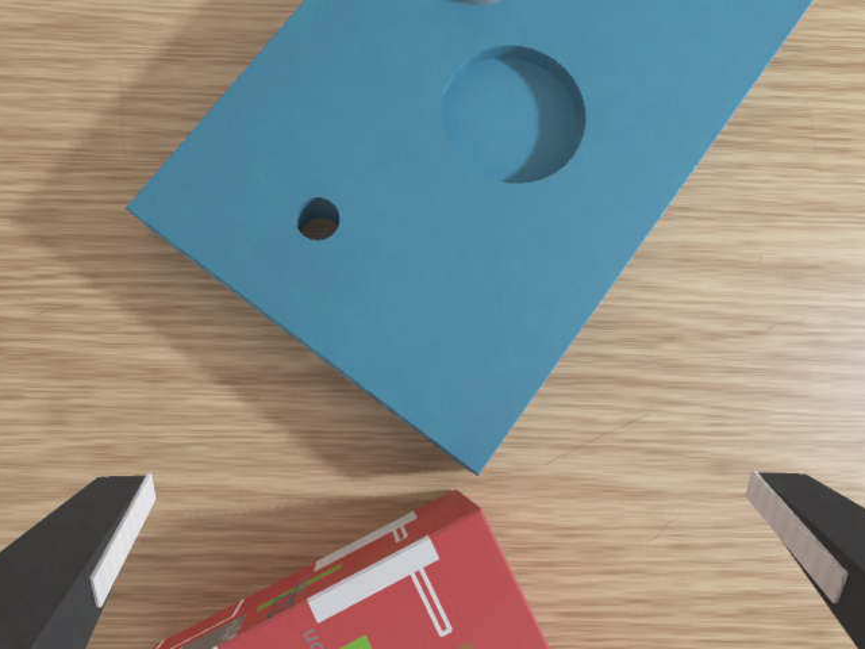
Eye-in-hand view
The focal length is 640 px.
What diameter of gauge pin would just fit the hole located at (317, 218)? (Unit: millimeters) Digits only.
13

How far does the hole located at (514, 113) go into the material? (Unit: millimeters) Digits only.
7

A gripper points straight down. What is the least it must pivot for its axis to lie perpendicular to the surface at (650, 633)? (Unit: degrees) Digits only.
0

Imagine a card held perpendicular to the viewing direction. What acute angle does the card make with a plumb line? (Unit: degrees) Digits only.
80

